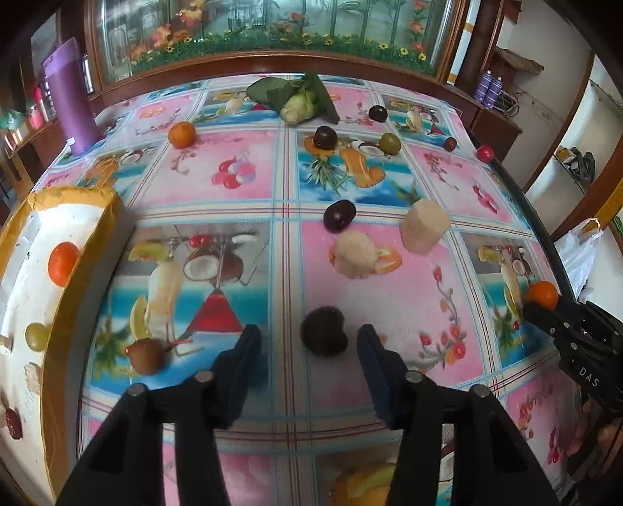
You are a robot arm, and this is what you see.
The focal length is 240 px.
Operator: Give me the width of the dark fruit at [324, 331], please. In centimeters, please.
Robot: 2.2 centimeters
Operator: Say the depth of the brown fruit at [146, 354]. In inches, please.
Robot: 3.8 inches
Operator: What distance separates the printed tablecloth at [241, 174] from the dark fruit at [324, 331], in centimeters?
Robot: 15.4 centimeters
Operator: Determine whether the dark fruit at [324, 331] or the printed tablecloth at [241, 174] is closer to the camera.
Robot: the dark fruit
